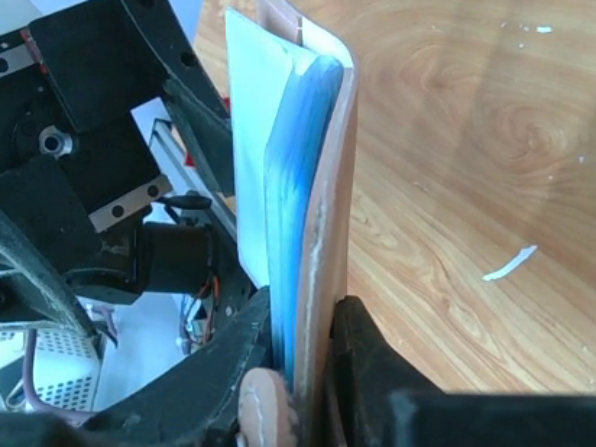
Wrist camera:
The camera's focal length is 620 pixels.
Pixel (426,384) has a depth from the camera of 90 millimeters.
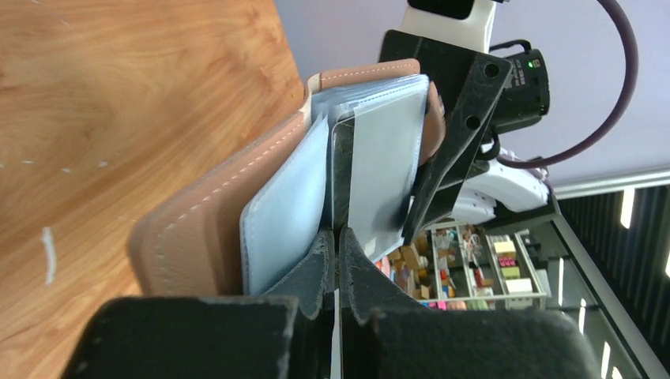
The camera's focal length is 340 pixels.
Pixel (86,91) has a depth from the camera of 240 millimeters.
